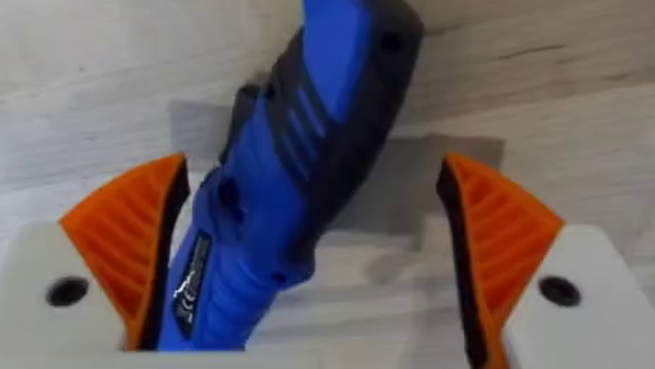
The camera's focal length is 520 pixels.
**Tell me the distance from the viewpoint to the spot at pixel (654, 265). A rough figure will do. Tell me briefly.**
Depth: 227 millimetres.

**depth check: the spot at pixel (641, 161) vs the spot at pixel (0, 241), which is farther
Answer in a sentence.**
I think the spot at pixel (0, 241).

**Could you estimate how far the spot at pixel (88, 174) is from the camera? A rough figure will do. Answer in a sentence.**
Its depth is about 231 millimetres.

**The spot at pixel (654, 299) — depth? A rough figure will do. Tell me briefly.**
Around 235 millimetres.

